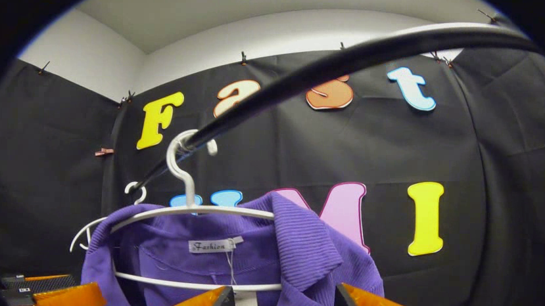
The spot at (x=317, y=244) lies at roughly 16.6 cm from the camera.
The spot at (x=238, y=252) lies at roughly 19.6 cm from the camera.
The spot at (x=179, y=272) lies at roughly 18.7 cm from the camera.
